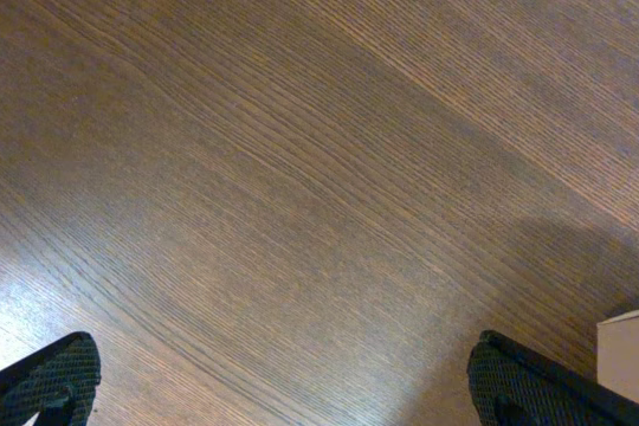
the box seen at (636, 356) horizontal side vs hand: right
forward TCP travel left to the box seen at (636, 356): 10 centimeters
